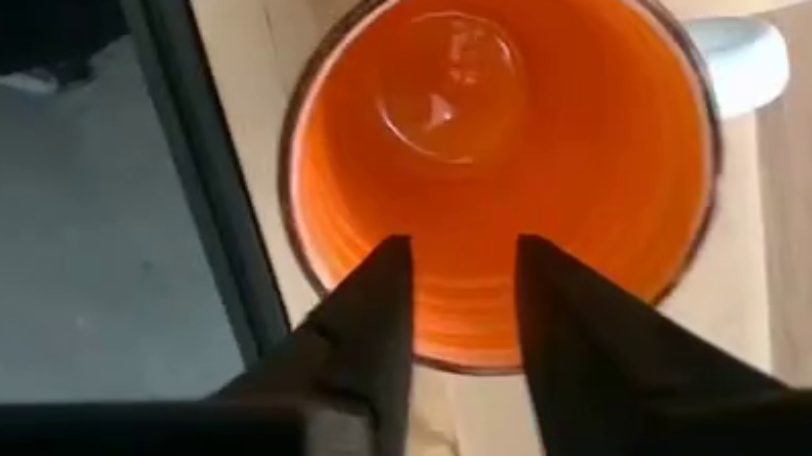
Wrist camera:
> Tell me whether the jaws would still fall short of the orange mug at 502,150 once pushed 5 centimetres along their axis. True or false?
true
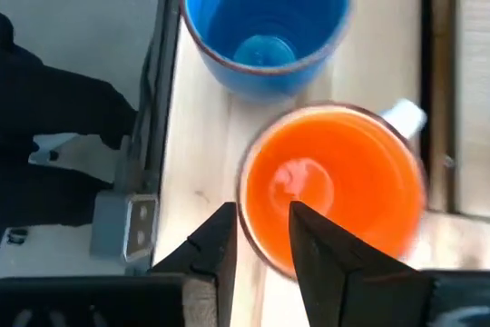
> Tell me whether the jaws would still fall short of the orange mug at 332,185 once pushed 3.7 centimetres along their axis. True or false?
true
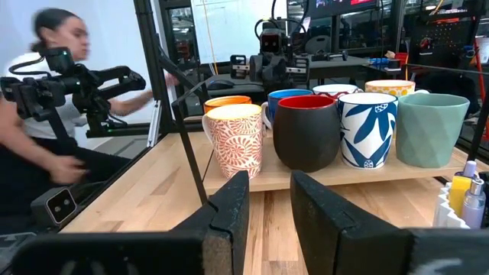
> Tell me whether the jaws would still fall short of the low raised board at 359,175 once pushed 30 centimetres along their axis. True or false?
false
